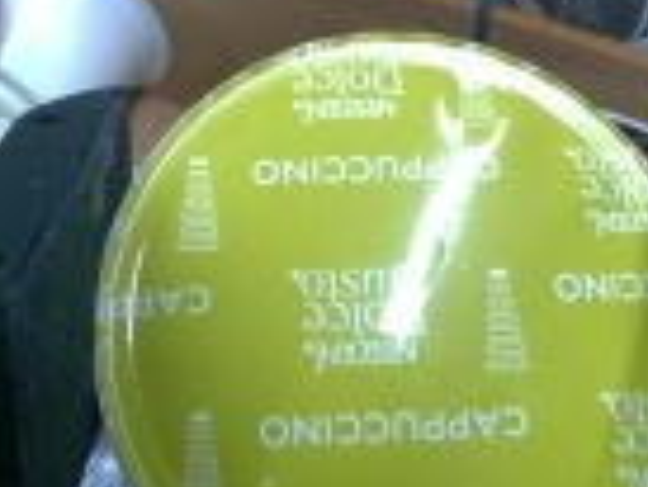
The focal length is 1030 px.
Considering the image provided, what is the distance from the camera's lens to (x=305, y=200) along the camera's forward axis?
7.9 centimetres

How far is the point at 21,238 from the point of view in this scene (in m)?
0.072

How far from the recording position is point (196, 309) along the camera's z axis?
7.7 centimetres

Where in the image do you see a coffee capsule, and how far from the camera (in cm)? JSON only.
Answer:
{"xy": [404, 342], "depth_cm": 7.7}

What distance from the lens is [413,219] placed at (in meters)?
0.079

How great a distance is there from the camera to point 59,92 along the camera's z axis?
0.608 ft

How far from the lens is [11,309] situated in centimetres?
6.7

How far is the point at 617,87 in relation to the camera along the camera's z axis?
15.9 centimetres

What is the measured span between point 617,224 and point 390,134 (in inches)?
0.75

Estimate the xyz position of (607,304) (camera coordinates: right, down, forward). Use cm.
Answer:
(2.1, 0.4, 7.9)

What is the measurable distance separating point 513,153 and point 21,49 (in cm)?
12.3

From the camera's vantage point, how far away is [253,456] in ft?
0.246

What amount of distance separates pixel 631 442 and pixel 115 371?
0.124 ft

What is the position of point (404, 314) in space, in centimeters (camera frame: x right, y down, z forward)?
(0.6, 0.5, 7.7)
